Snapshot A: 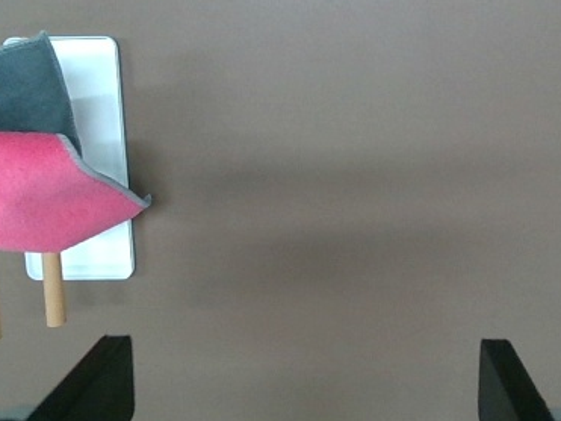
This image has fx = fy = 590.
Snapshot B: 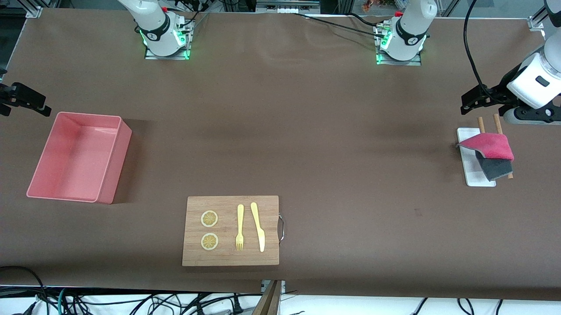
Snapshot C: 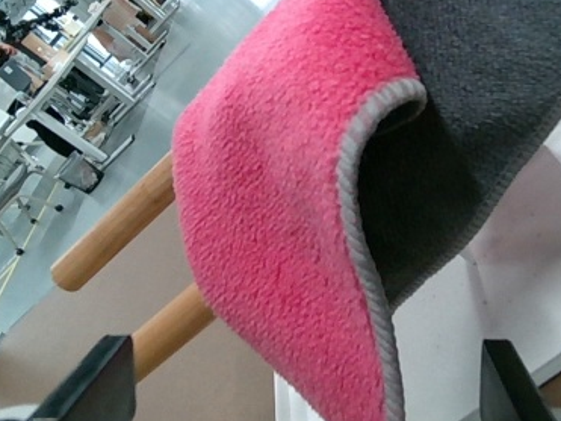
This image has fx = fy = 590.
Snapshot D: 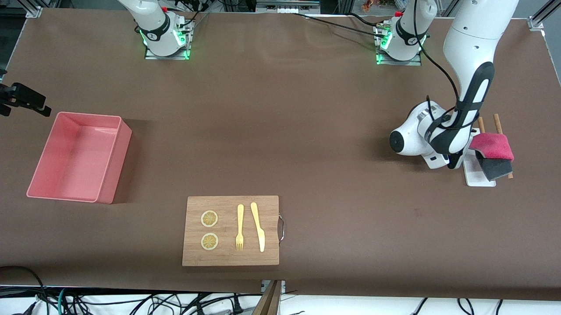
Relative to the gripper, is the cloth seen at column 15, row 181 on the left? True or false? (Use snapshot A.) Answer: true
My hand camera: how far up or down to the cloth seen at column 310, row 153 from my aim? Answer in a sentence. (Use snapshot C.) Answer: That's 5.8 centimetres up, gripper frame.
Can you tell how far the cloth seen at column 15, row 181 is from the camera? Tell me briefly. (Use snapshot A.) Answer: Somewhere near 43.3 centimetres.
